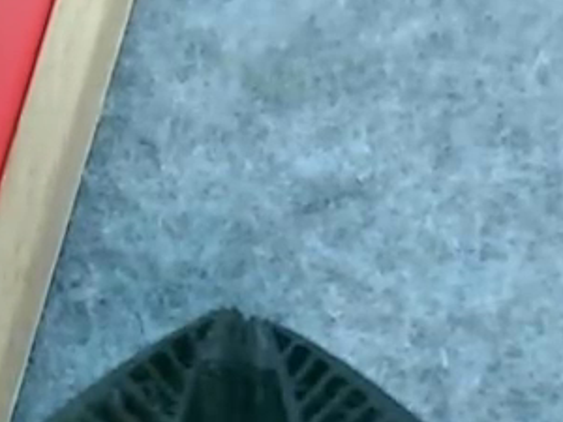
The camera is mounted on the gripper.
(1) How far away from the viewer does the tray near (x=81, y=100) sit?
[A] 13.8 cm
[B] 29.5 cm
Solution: A
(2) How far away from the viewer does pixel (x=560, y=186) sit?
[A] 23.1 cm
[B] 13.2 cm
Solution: B
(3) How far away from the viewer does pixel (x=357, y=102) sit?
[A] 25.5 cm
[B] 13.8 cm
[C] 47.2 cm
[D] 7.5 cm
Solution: B
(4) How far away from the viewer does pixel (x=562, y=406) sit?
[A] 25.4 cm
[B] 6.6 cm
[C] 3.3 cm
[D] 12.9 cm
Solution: D
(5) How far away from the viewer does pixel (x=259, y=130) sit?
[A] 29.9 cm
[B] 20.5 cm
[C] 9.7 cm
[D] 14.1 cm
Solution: D
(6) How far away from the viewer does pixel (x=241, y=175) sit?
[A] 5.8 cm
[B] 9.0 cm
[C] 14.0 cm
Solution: C
